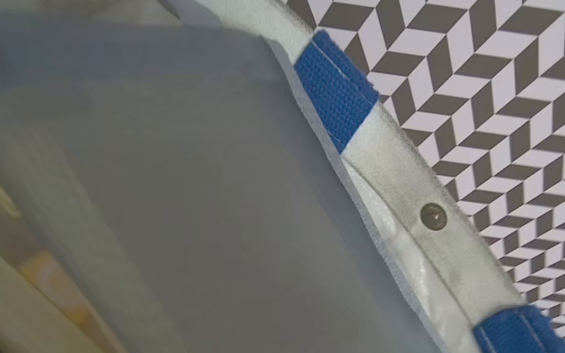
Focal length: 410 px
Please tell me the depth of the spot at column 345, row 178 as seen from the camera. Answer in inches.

Roughly 7.0 inches from the viewpoint.

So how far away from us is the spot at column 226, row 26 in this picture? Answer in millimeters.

It's roughly 182 millimeters from the lens.

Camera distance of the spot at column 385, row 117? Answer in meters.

I'd say 0.196 meters.

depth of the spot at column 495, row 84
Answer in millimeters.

306 millimeters or so.

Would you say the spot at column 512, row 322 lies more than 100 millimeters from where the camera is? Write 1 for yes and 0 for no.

1

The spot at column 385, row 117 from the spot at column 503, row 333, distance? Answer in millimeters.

Just about 112 millimeters.

